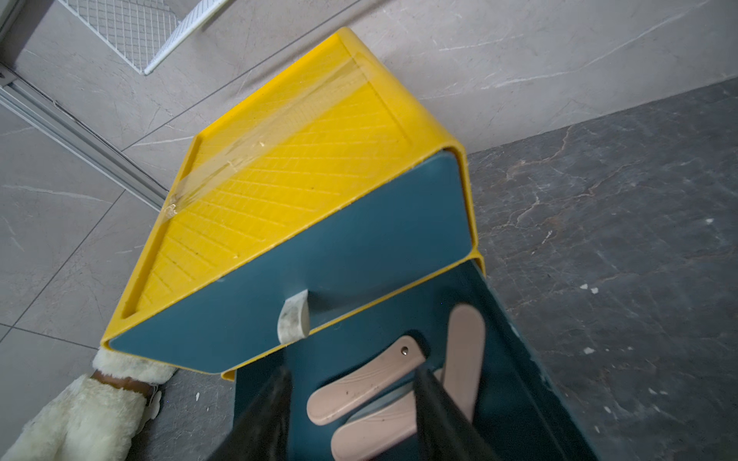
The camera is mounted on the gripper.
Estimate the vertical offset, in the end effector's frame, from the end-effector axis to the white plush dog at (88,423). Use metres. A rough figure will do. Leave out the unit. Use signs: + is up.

-0.26

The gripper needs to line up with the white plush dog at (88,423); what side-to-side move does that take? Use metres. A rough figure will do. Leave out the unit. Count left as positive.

0.34

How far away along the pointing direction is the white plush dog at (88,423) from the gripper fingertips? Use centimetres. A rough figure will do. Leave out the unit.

12

